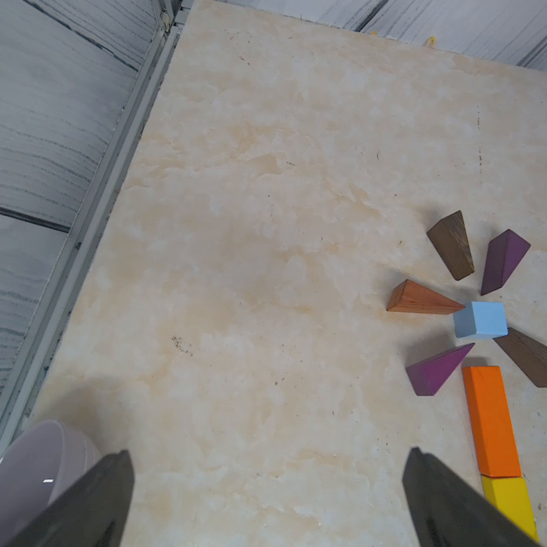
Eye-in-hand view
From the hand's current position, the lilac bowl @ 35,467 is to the left.
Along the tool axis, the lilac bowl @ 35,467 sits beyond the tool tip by 10.0cm.
